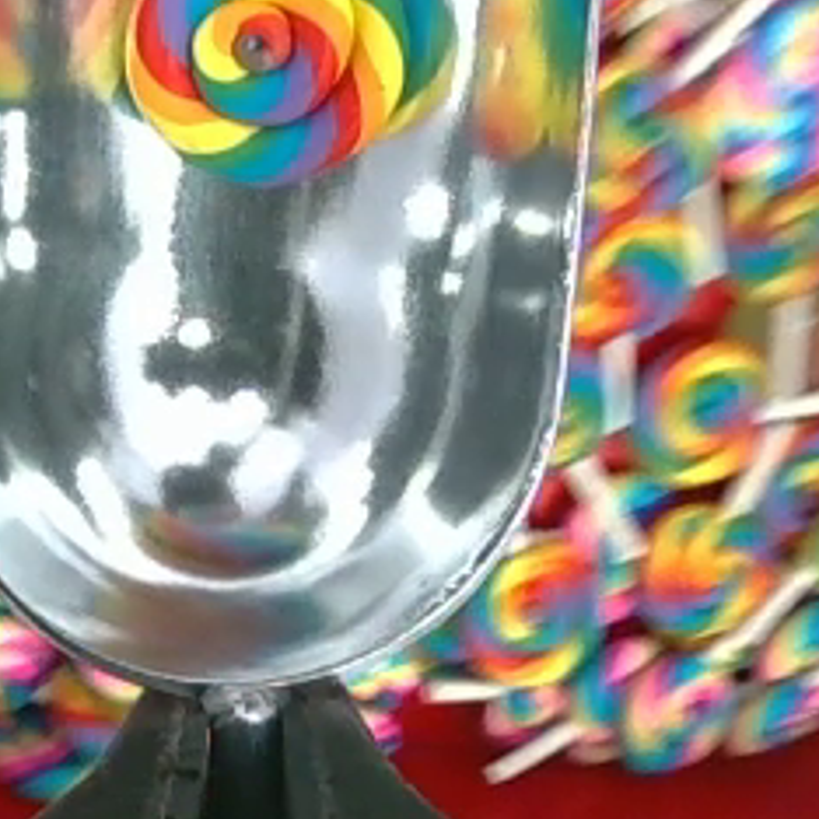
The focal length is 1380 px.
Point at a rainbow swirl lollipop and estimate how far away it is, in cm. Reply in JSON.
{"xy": [288, 47], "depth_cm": 11.1}
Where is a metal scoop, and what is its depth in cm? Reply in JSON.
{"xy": [243, 418], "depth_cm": 12.0}
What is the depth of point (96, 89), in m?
0.12
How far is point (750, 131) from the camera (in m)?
0.21
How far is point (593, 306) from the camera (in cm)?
22.8
